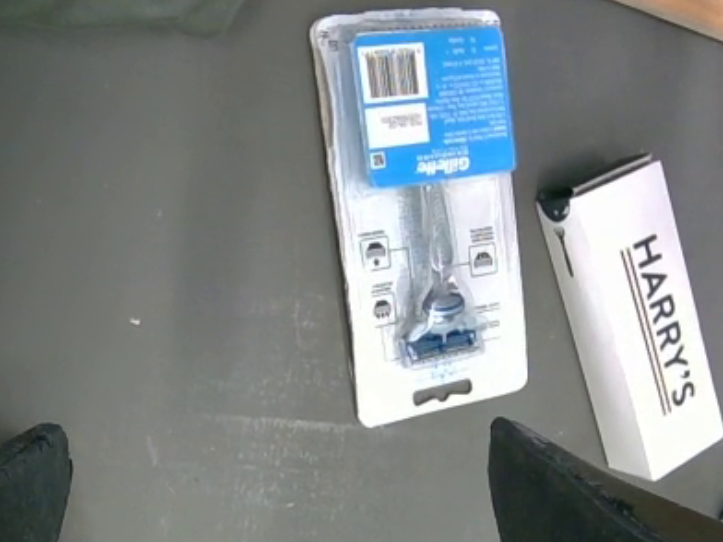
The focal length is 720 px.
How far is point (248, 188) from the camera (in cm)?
33.4
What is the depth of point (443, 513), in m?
0.390
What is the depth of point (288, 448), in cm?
35.6
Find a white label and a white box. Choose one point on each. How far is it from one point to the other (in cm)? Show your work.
White label: at (399, 124), depth ~ 33.3 cm
White box: at (607, 225), depth ~ 36.4 cm
Difference across the image ~ 11.9 cm
Depth difference = 36.4 - 33.3 = 3.1 cm
Distance = sqrt(difference across the image**2 + depth difference**2) = sqrt(11.9**2 + 3.1**2) = 12.3 cm
